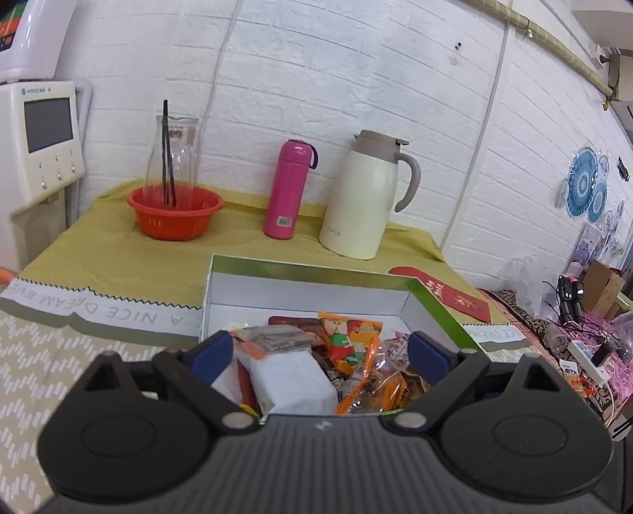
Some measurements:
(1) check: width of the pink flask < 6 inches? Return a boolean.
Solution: true
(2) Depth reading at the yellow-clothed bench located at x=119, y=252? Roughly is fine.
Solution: about 15 inches
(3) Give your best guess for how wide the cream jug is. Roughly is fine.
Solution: about 6 inches
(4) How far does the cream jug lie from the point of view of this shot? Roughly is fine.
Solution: about 22 inches
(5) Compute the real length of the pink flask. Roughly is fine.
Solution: about 8 inches
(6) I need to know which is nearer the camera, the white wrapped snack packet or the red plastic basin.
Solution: the white wrapped snack packet
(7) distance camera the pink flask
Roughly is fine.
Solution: about 22 inches
